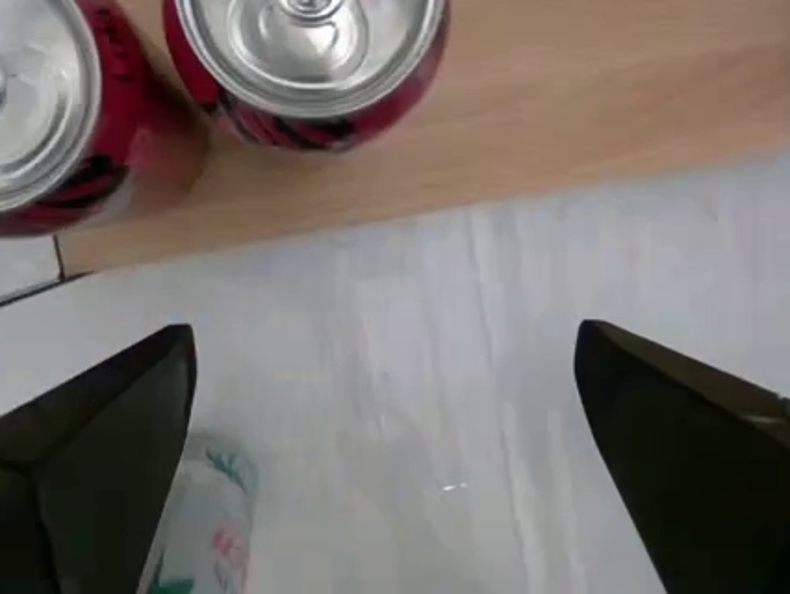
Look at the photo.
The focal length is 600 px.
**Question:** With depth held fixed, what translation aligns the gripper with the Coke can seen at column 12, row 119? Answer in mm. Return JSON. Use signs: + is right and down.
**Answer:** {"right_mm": -75, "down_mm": -40}

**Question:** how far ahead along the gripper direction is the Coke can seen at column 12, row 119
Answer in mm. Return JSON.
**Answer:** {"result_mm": 27}

